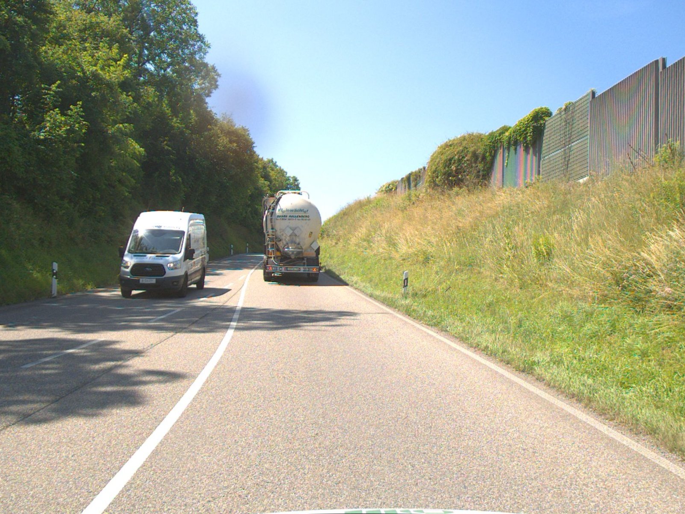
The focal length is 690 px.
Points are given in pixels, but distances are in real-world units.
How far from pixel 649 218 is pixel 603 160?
38.8 feet

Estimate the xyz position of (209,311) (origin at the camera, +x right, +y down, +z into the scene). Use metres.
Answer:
(-3.41, 1.34, 17.96)

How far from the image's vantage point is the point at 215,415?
22.4ft

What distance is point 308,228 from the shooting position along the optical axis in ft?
96.2

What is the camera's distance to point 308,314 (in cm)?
1696

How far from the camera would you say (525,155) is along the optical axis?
33370 millimetres

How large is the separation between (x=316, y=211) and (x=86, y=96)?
441 inches

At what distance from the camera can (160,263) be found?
22.3 metres

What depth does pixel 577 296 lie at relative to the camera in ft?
45.4

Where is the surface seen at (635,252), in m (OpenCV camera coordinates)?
(5.02, -0.06, 11.67)

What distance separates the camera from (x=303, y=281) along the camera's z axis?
31665 millimetres

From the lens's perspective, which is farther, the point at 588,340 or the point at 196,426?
the point at 588,340

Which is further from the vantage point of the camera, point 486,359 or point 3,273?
point 3,273

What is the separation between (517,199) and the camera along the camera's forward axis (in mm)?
25967

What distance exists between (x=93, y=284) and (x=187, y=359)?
58.0ft

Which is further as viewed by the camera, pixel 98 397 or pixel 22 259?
pixel 22 259

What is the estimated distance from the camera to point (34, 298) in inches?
832

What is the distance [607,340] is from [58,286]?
1665cm

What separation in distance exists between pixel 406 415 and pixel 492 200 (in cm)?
2335

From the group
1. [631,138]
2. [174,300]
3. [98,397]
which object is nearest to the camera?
[98,397]

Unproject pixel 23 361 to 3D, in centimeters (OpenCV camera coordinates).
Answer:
(-462, 145, 1018)

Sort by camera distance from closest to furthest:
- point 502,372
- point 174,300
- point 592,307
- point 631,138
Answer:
1. point 502,372
2. point 592,307
3. point 174,300
4. point 631,138

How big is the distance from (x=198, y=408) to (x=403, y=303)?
39.4ft
